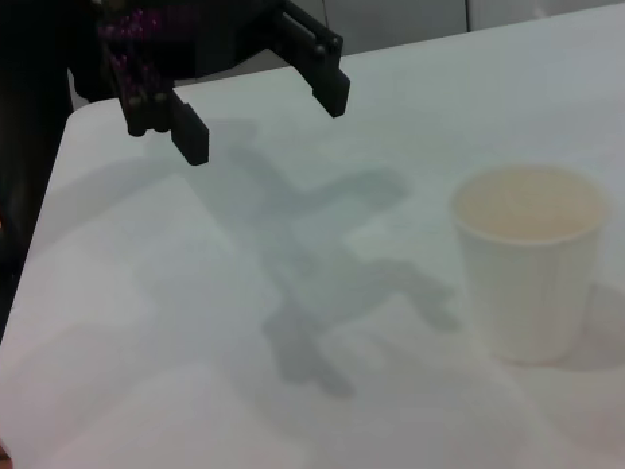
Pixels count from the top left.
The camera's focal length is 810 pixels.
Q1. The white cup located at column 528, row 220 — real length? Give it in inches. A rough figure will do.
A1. I'd say 4 inches.

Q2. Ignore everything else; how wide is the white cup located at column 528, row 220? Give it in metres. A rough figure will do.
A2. About 0.06 metres, judging by the image.

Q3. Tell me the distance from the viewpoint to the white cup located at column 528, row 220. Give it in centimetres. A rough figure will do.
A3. It's 42 centimetres away.

